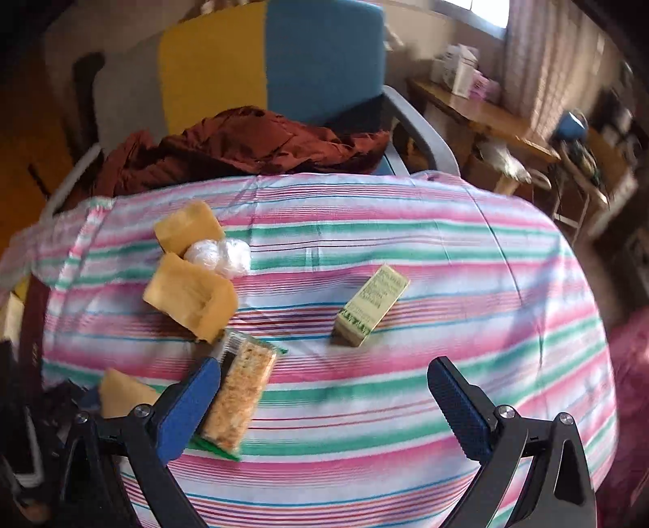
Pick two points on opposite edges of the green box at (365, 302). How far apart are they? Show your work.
Physical span ~ 3.1 cm
Edge pixels: (355, 294), (383, 317)
Apparent span = sqrt((383 - 355)**2 + (317 - 294)**2) = 36 px
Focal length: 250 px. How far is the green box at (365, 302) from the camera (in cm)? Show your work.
Distance from the camera = focal length * physical span / apparent span = 250 * 3.1 / 36 = 21.5 cm
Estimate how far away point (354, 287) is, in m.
0.25
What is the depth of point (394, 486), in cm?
15.0
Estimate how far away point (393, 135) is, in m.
1.00
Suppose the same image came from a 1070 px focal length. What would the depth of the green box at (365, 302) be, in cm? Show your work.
Distance from the camera = focal length * physical span / apparent span = 1070 * 3.1 / 36 = 92.1 cm
